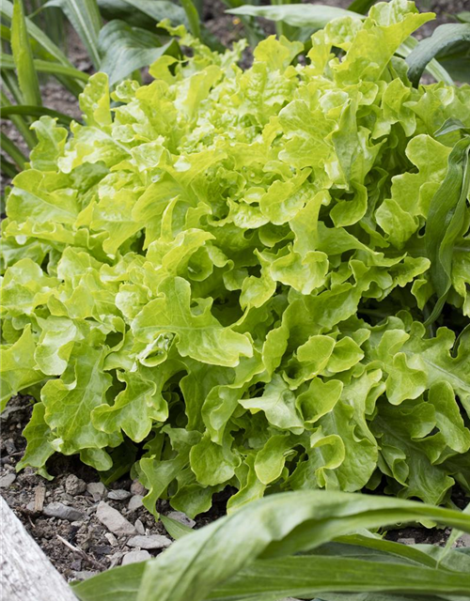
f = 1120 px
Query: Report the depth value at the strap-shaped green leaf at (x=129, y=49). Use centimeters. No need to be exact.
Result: 98
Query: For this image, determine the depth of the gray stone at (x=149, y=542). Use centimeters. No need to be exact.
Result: 71
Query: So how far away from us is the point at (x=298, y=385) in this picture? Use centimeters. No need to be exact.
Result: 69
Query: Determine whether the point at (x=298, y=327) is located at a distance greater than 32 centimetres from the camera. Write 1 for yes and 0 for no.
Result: 1
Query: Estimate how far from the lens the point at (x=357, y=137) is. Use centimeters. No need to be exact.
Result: 71
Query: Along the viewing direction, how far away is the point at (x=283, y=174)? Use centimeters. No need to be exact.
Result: 72
